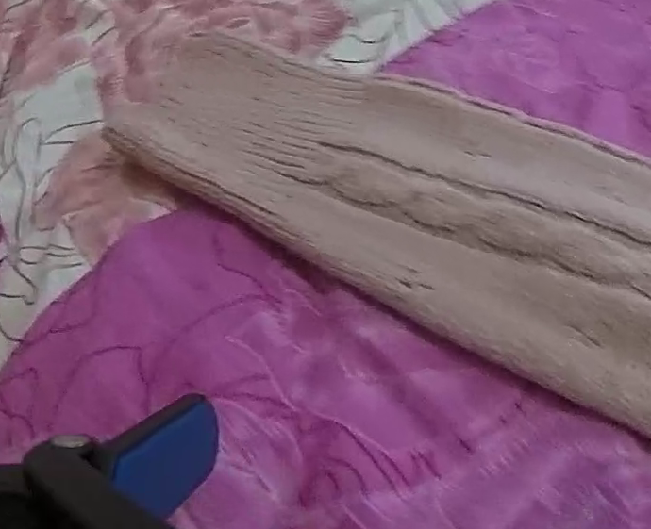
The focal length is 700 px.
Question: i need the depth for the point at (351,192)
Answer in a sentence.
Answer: It's 23.4 centimeters away.

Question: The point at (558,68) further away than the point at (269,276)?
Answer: Yes

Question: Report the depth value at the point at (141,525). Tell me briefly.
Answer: 7.7 centimeters from the camera.

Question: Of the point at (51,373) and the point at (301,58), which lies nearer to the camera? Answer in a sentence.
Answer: The point at (51,373) sits closer.

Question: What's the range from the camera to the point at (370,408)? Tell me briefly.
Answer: Approximately 19.1 centimeters.

